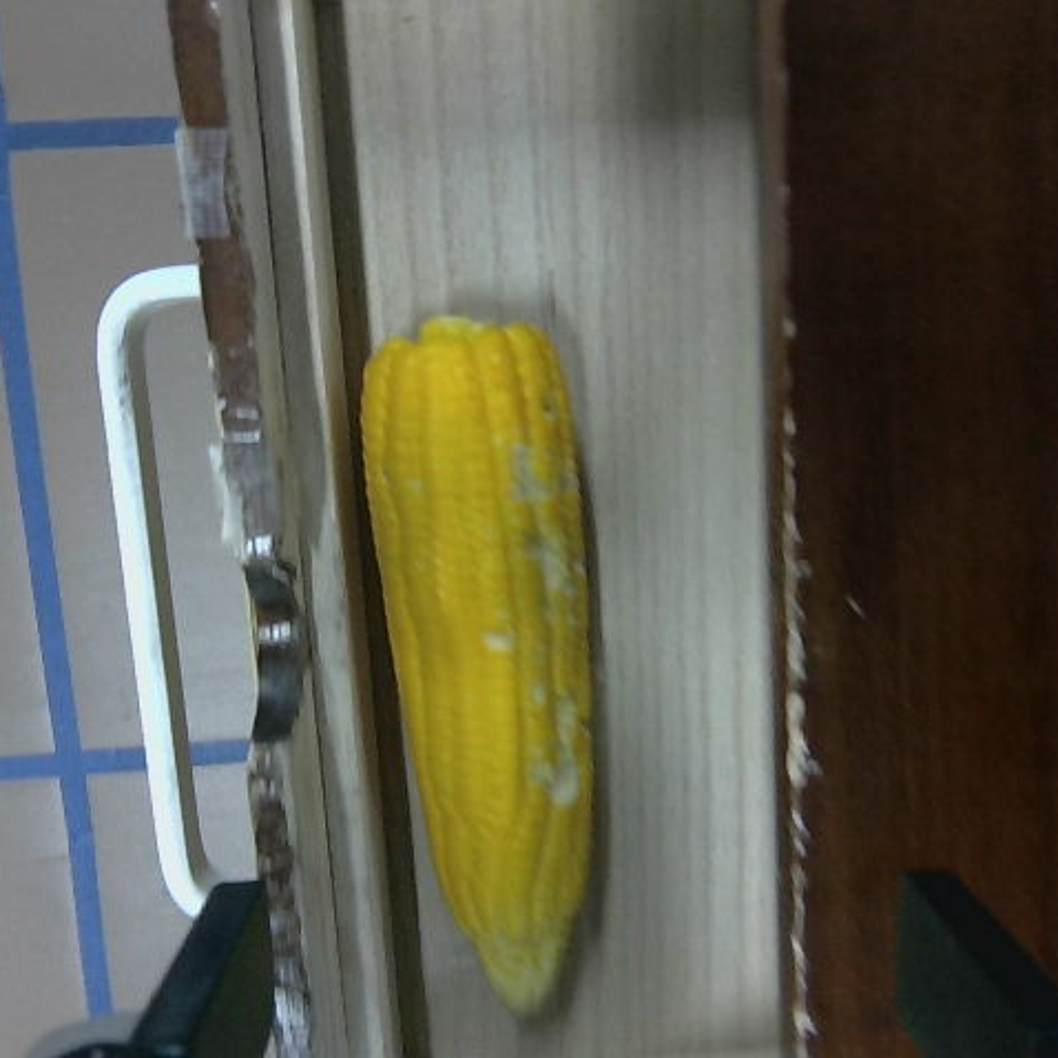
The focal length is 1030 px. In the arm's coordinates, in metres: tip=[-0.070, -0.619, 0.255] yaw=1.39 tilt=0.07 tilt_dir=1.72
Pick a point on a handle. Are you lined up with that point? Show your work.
Handle: pixel (162, 288)
Where the gripper would land: (523, 732)
Error right in the picture ≈ -0.083 m
Error up in the picture ≈ 0.109 m
Picture right, in the arm's axes = (cos(yaw), sin(yaw)) = (cos(1.39), sin(1.39)) = (0.180, 0.984)
Picture up, in the arm's axes = (-sin(yaw), cos(yaw)) = (-0.984, 0.180)
Move = error right × picture right + error up × picture up = -0.083 × (0.180, 0.984) + 0.109 × (-0.984, 0.180) = (-0.122, -0.062) m
Goal = tip + move = (-0.070, -0.619) + (-0.122, -0.062) = (-0.192, -0.681) m
Distance to move = √((-0.122)² + (-0.062)²) = 0.137 m
Lined up (within 0.02 m)? 0.137 ≥ 0.02, so no
